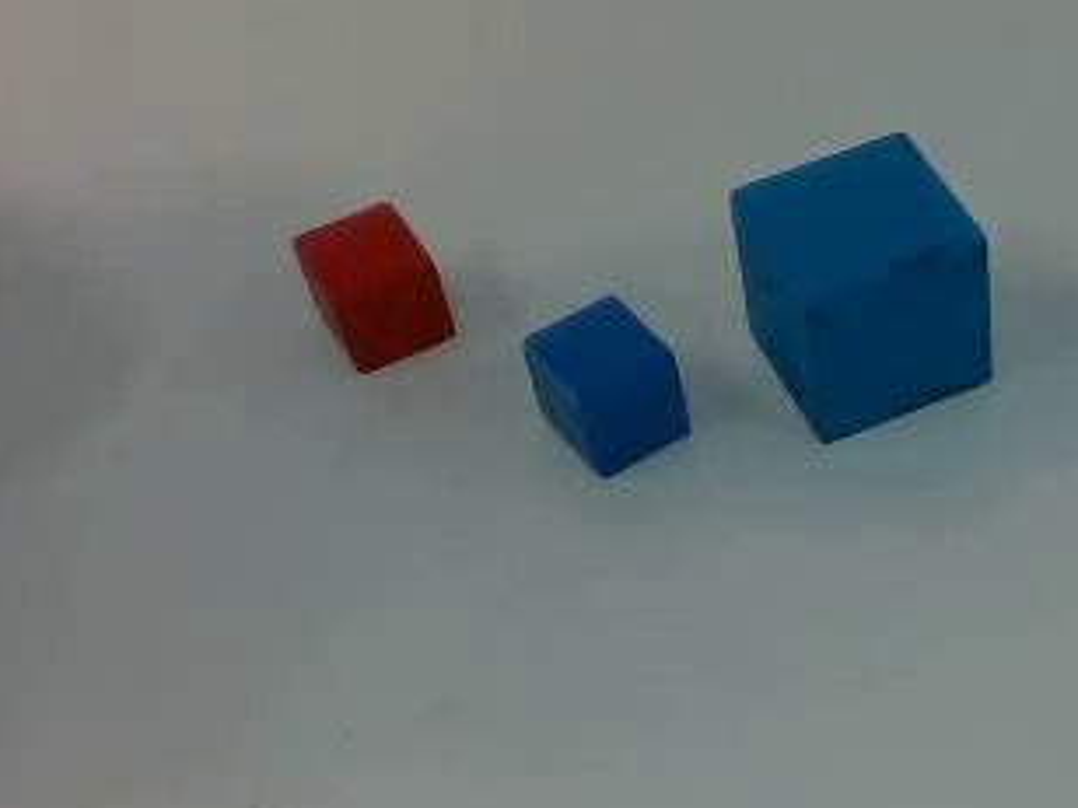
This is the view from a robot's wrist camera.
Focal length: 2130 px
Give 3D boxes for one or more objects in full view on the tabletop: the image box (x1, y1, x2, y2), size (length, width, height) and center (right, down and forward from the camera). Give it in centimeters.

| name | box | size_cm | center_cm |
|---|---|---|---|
| small blue cube | [732, 133, 990, 441] | [5.3, 4.8, 5.0] | [8.1, -2.6, 54.2] |
| small blue cube | [525, 297, 690, 476] | [3.0, 2.9, 2.9] | [1.8, -0.2, 54.9] |

